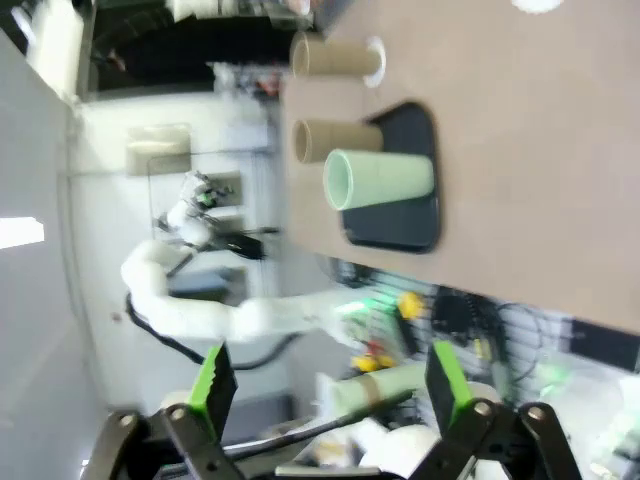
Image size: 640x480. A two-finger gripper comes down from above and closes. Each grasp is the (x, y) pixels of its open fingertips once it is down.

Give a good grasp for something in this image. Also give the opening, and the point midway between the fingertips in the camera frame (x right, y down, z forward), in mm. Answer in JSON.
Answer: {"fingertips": [[426, 228], [431, 266]], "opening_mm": 65, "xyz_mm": [181, -3, 596]}

